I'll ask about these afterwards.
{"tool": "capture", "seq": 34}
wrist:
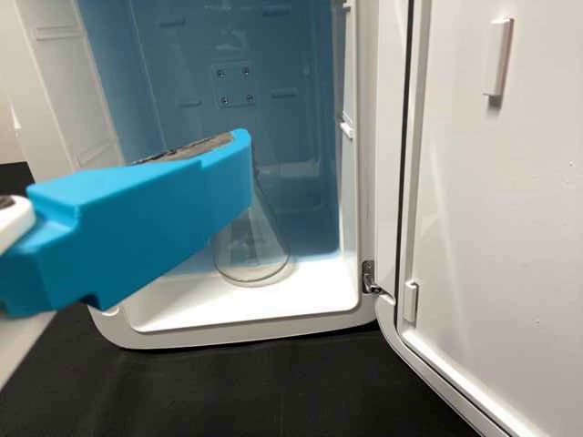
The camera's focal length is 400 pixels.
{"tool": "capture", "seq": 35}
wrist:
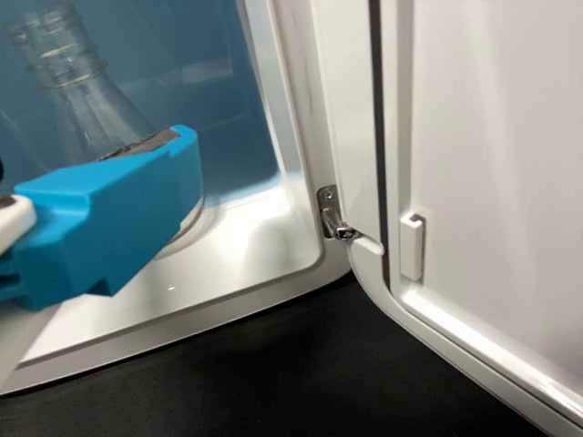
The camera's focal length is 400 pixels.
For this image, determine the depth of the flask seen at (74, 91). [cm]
32.8 centimeters
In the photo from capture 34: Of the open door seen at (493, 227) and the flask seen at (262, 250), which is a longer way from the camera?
the flask
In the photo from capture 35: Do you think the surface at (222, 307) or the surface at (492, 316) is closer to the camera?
the surface at (492, 316)
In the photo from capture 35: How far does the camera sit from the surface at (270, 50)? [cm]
17.4 centimeters
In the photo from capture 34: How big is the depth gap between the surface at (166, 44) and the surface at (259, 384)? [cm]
10.5 centimeters
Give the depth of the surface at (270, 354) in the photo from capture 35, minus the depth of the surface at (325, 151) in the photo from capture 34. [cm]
-28.9 centimeters
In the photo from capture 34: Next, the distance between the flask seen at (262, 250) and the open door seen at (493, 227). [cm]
28.8 centimeters
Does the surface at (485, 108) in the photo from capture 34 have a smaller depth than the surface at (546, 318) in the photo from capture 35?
no
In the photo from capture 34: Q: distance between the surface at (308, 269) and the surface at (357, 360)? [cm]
11.2 centimeters
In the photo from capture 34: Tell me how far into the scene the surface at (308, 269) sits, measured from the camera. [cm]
43.4 centimeters
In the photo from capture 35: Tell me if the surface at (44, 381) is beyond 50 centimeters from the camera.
no
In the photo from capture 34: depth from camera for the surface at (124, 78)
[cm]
40.2 centimeters
